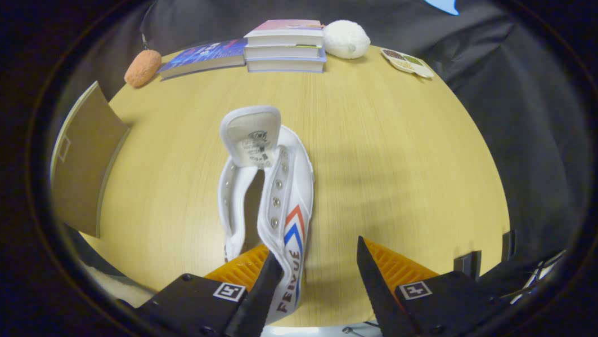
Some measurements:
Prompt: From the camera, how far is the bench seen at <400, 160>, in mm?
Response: ~246mm

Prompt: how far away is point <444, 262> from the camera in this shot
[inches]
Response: ~7in

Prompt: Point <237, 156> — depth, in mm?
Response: ~159mm

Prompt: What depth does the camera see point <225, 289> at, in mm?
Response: ~67mm

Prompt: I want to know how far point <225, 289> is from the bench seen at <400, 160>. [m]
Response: ~0.27m

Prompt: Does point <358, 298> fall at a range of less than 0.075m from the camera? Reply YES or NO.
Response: NO

